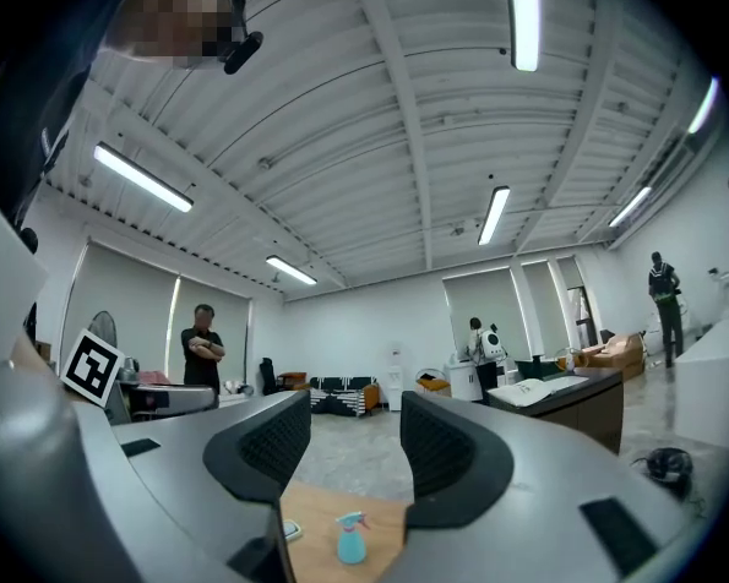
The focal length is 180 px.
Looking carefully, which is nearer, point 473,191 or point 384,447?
point 384,447

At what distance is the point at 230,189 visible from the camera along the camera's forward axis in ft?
5.145

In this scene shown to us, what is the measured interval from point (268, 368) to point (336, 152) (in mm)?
4033

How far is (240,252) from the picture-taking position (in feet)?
9.116

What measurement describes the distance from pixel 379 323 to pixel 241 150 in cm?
357.2

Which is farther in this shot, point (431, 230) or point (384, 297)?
point (384, 297)

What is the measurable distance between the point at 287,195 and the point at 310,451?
2.944 metres

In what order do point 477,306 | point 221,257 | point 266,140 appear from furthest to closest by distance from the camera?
point 477,306, point 221,257, point 266,140

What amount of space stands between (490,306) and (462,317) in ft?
2.115

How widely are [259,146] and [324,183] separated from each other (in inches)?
29.54

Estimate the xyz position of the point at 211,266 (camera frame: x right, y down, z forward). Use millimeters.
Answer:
(-2938, -521, 2899)

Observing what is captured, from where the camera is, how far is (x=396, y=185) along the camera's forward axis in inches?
76.76

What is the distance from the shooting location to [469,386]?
8.344 ft

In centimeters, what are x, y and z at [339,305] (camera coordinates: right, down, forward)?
(-57.5, 33.2, 427.3)

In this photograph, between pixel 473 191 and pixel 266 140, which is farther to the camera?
pixel 473 191

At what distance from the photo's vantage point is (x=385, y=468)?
127.3cm

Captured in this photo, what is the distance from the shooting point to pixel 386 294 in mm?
4015

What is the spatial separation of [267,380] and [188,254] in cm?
294.1

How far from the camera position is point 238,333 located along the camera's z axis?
3.402 meters

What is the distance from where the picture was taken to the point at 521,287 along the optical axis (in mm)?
3194

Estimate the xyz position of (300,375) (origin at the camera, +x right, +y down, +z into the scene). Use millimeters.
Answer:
(-1467, 1940, 3867)

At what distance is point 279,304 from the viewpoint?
4.570 meters

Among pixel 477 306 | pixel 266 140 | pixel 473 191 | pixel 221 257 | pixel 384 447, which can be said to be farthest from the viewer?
pixel 477 306
